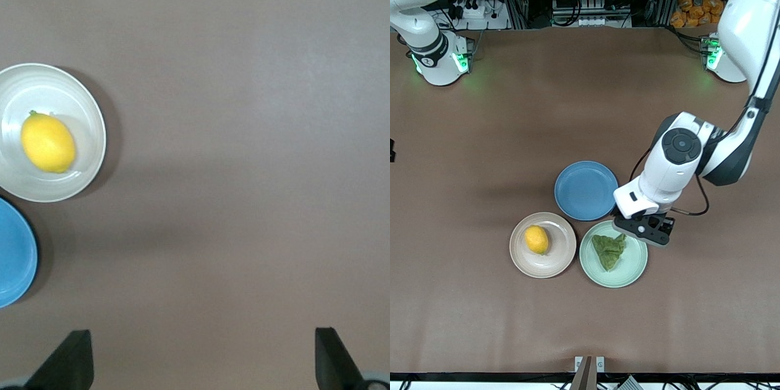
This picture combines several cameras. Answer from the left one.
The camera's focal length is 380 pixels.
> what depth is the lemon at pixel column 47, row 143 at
around 506 mm
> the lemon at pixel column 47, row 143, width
around 80 mm
